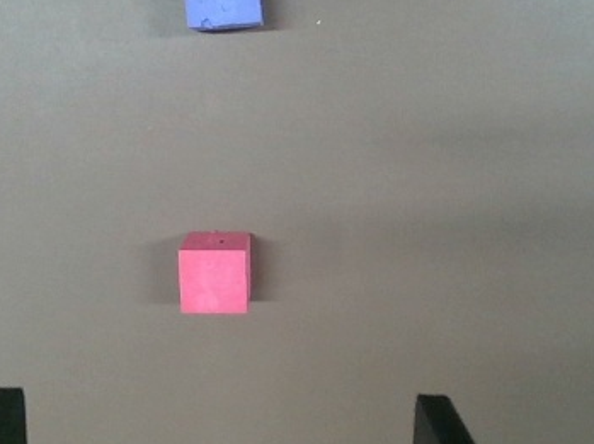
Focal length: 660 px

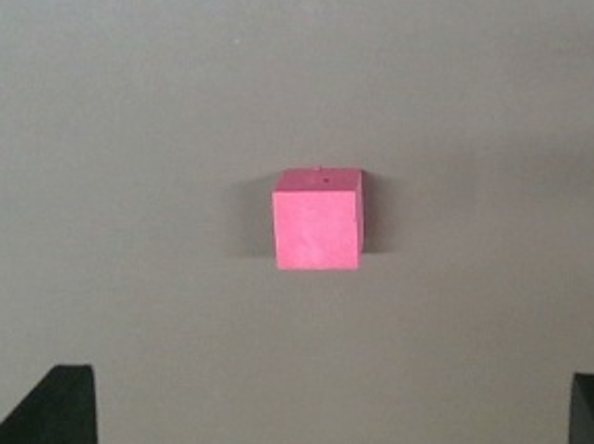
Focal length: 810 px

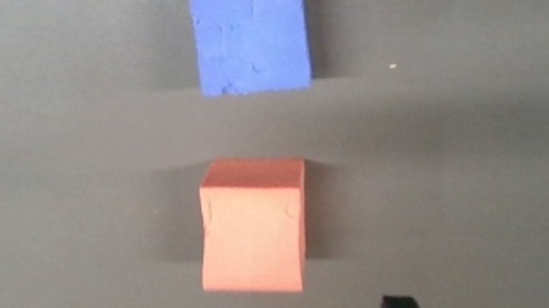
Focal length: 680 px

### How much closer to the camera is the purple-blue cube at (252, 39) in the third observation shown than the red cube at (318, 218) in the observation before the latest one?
20.8 centimetres

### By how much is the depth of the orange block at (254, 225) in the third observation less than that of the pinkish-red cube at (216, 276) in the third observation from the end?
20.0 centimetres

